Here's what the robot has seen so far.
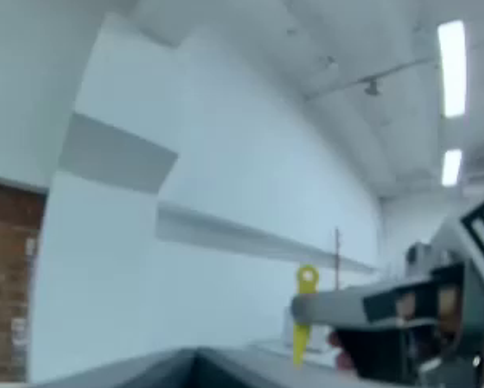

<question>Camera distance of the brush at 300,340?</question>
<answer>0.16 meters.</answer>
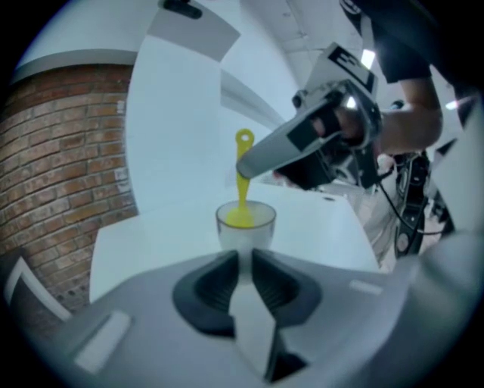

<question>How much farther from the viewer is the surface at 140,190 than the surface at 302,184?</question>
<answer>0.17 meters.</answer>
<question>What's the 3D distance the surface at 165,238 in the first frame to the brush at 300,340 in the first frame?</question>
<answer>1.04 meters.</answer>
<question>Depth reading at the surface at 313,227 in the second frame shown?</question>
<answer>0.25 meters.</answer>
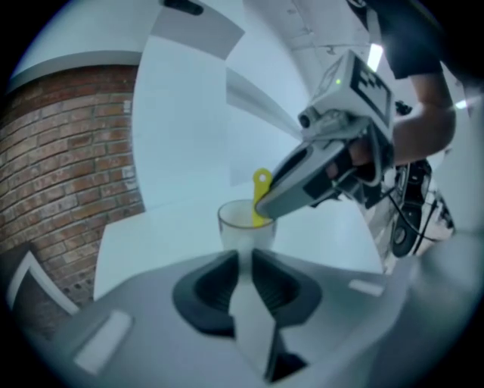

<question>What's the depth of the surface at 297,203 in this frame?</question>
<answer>0.10 meters.</answer>
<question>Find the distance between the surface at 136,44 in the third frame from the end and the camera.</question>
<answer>0.83 meters.</answer>
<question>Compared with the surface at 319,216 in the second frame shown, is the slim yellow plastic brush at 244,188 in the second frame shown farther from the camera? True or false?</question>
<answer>False.</answer>
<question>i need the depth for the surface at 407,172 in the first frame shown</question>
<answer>4.00 meters.</answer>
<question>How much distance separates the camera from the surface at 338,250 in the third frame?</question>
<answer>0.16 meters.</answer>
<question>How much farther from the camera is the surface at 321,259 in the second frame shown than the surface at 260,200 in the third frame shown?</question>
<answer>0.05 meters.</answer>
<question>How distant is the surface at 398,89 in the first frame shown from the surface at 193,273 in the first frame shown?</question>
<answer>2.87 meters.</answer>
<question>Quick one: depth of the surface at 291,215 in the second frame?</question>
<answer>0.32 meters.</answer>
